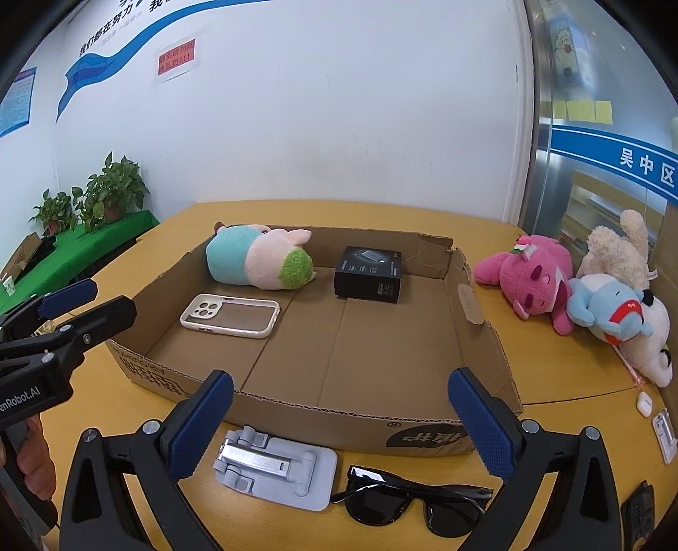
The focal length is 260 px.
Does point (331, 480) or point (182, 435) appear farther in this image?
point (331, 480)

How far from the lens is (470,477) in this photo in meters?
0.179

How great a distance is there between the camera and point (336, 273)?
38.4 cm

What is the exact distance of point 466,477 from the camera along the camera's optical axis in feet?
0.592

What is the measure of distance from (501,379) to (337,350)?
0.634 feet

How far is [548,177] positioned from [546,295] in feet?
2.288

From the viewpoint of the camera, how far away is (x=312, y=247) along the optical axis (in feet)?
1.569

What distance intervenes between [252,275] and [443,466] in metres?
0.358

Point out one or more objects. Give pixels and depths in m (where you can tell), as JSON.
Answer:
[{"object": "white phone case", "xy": [231, 316], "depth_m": 0.358}, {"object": "black box", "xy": [368, 276], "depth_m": 0.375}, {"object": "shallow cardboard box", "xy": [487, 339], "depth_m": 0.246}, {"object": "grey folding phone stand", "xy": [276, 468], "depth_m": 0.177}, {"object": "white earbud case", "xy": [645, 403]}]

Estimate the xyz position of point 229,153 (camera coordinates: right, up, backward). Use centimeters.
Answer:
(-44.1, 55.8, -85.9)

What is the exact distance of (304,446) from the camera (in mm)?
206

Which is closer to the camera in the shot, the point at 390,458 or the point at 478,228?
the point at 390,458

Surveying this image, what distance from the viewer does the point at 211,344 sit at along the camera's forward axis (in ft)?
1.028

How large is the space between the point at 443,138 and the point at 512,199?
0.356 metres

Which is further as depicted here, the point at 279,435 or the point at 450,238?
the point at 450,238

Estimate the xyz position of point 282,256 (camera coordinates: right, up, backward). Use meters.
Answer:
(-0.084, 0.053, -0.370)

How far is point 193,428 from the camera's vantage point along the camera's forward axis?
0.069m

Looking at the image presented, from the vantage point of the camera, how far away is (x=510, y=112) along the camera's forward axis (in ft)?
1.972
